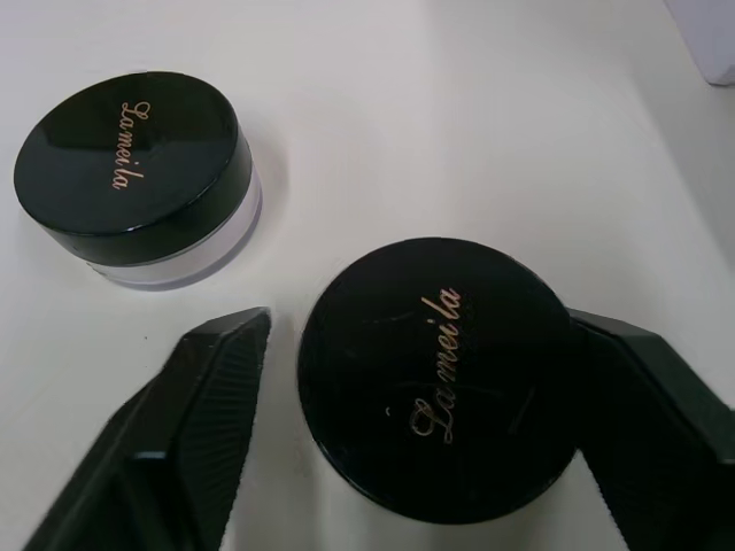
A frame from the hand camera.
Q: is the camera less than 20 cm away from the spot at pixel (667, 284)
(1) No
(2) Yes
A: (2)
Q: What's the distance to the spot at pixel (603, 229) from the camera position?
(1) 8.3 cm
(2) 12.2 cm
A: (2)
Q: Work out how far the spot at pixel (627, 532) is from the camera's viewpoint.
(1) 15.1 cm
(2) 7.0 cm
A: (2)
